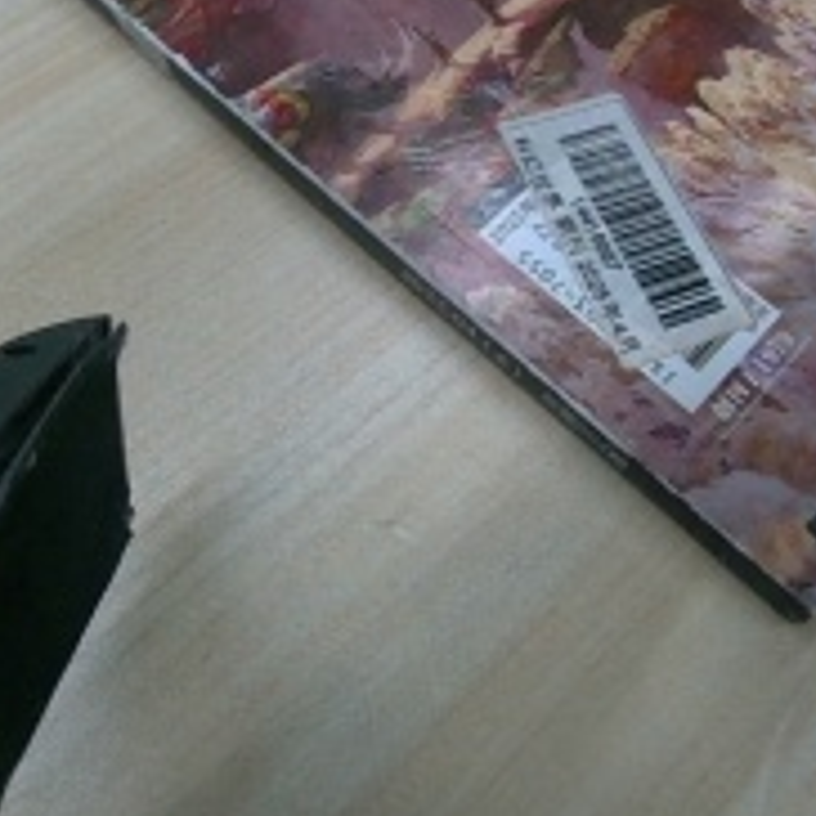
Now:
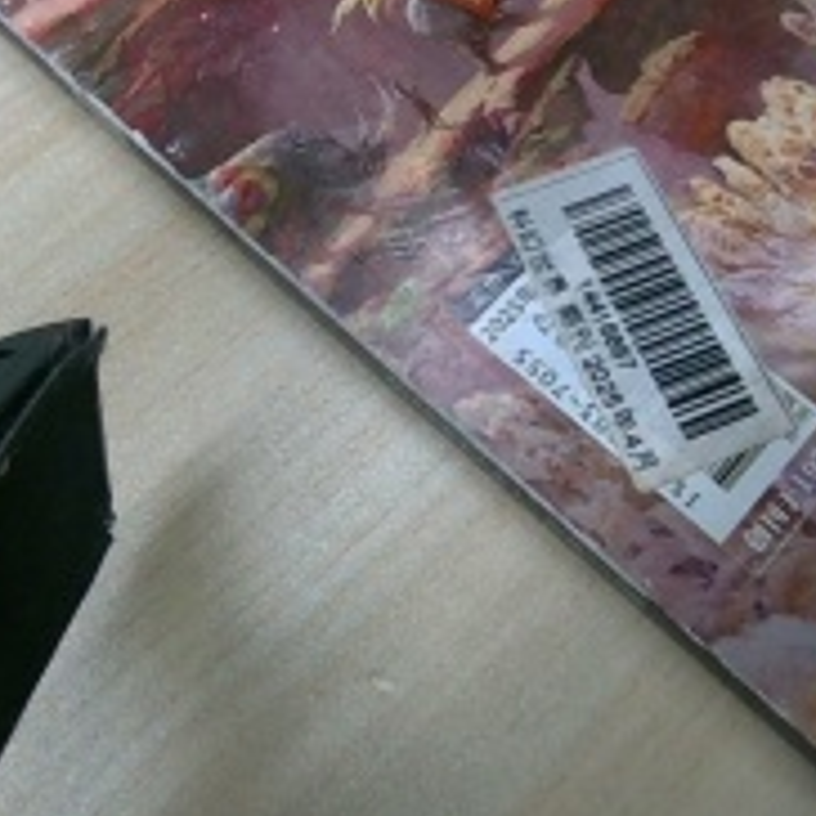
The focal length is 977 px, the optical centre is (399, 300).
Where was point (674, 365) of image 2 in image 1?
[653, 269]
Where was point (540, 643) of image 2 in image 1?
[535, 499]
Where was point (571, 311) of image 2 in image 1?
[566, 222]
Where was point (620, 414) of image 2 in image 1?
[608, 306]
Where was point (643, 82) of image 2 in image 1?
[626, 42]
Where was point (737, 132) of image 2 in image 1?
[705, 87]
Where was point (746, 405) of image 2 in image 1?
[714, 303]
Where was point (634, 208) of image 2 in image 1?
[620, 142]
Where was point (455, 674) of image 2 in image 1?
[462, 523]
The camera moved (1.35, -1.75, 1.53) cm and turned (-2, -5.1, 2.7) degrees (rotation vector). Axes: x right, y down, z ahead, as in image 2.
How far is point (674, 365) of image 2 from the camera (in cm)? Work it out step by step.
Same point in image 1: (653, 269)
Lens distortion: small
Corrected for the turn = (653, 269) rotated by (2, 5.1, -2.7) degrees = (746, 219)
Parallax in y = 219 - 365 = -146 px
Pixels from centre = 219 - 300 = -81 px
Depth = (focal length * move down - pixels from centre * move ahead) / parallax = (977 * (-1.75) - (-81) * 1.53) / (-146) = (-1709.75 - (-123.93)) / (-146) = -1585.82 / (-146) = 10.9 cm
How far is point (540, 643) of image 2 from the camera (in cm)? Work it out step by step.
Same point in image 1: (535, 499)
Lens distortion: small
Corrected for the turn = (535, 499) rotated by (2, 5.1, -2.7) degrees = (632, 458)
Parallax in y = 458 - 643 = -185 px
Pixels from centre = 458 - 300 = 158 px
Depth = (focal length * move down - pixels from centre * move ahead) / parallax = (977 * (-1.75) - 158 * 1.53) / (-185) = (-1709.75 - 241.74) / (-185) = -1951.49 / (-185) = 10.5 cm
